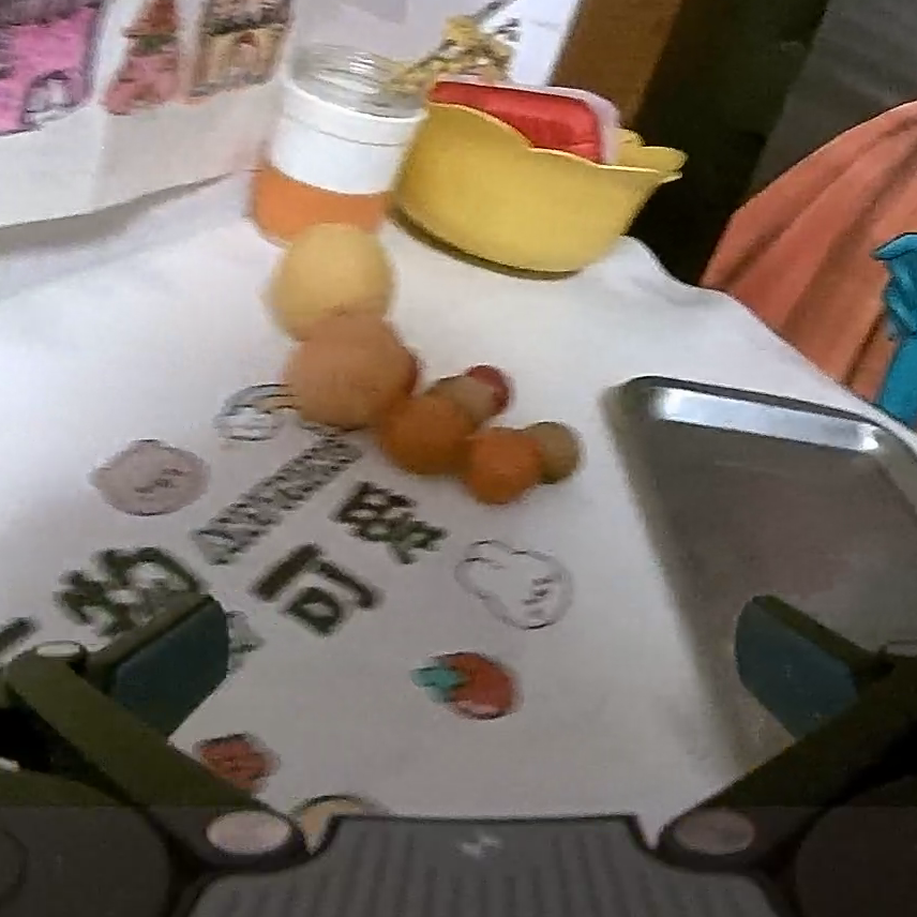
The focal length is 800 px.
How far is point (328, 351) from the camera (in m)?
0.297
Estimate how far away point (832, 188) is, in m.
0.753
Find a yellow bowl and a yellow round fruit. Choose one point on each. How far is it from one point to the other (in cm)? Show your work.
Yellow bowl: pixel (489, 196), depth ≈ 45.8 cm
Yellow round fruit: pixel (334, 268), depth ≈ 33.6 cm
Gap across the image ≈ 9.4 cm
Depth gap = 45.8 − 33.6 = 12.2 cm
Straight-line distance = √(gap across the image² + depth gap²) = √(9.4² + 12.2²) = 15.4 cm
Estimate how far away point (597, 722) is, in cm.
23.2
